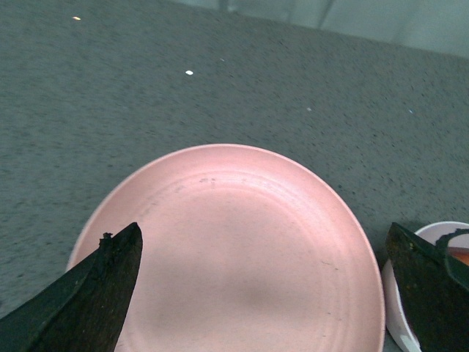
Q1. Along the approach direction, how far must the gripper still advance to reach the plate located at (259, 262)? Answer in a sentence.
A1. Projected onto the approach axis, the distance from the fingertips to the plate located at (259, 262) comes to 9.4 cm.

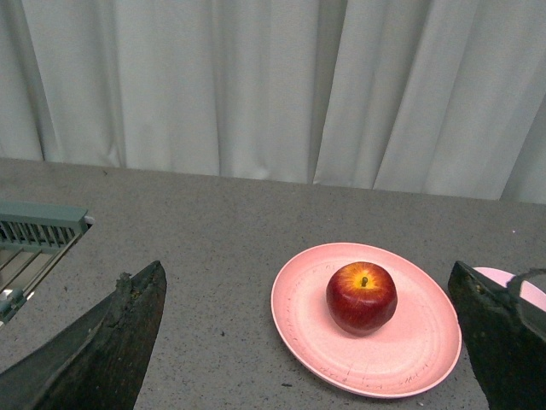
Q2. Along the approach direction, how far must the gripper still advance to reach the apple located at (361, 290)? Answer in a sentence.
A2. Projected onto the approach axis, the distance from the fingertips to the apple located at (361, 290) comes to 20.3 cm.

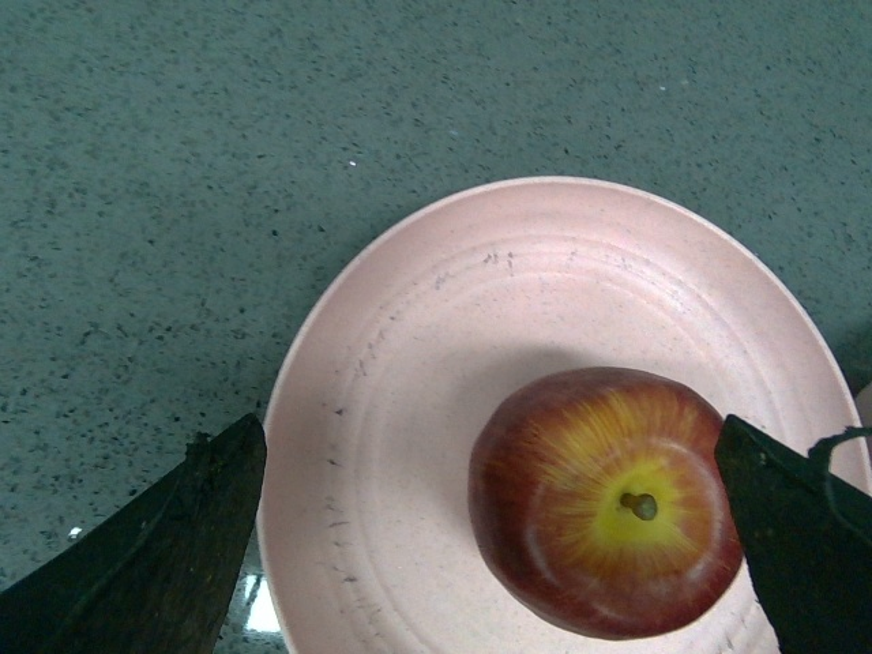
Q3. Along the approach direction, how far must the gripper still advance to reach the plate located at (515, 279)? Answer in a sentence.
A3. Projected onto the approach axis, the distance from the fingertips to the plate located at (515, 279) comes to 12.0 cm.

